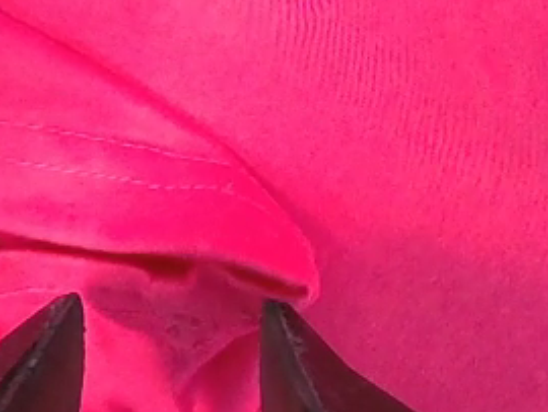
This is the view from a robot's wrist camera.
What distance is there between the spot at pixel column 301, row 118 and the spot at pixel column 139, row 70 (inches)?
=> 1.2
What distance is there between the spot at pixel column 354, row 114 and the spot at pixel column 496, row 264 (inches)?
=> 1.5
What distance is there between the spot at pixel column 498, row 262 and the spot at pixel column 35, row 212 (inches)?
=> 3.3
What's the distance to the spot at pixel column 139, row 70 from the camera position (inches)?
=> 5.6
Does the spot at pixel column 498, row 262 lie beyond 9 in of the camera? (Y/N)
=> N.
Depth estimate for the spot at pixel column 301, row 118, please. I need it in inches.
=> 5.7
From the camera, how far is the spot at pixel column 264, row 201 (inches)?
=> 5.8
